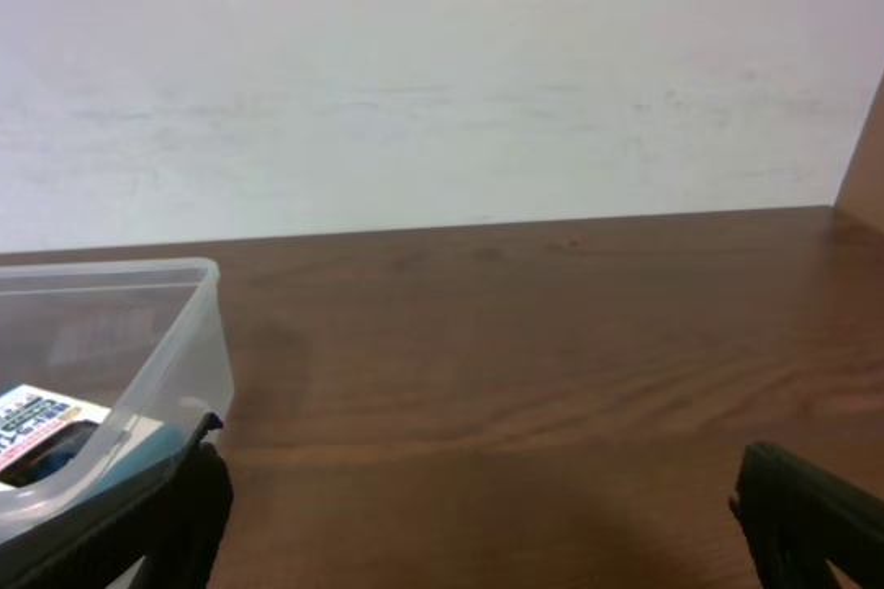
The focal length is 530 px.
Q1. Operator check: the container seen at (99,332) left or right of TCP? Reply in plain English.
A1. To reach the container, the hand has to go left.

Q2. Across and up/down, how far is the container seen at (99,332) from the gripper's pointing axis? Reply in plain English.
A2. Aligning the claw with the container seen at (99,332) in the gripper's frame takes 26.2 centimeters left and 10.4 centimeters down.

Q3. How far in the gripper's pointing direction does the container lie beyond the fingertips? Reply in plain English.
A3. The axial distance from the jaws to the container is 24.3 centimeters.

